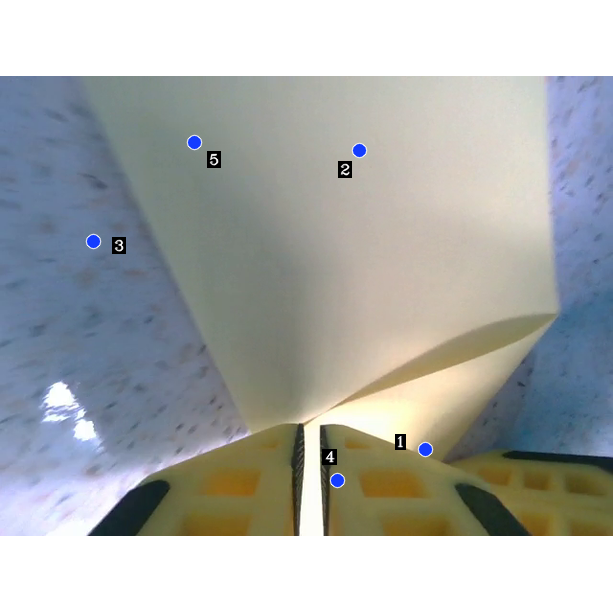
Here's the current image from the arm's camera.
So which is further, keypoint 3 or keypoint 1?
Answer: Keypoint 1.
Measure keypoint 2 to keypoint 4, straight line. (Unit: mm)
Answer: Approximately 70 mm.
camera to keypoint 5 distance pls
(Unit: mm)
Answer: Approximately 74 mm.
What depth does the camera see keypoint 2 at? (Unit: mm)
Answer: Approximately 86 mm.
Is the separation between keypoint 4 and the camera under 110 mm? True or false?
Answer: True.
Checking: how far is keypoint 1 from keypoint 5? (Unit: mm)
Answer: Approximately 115 mm.
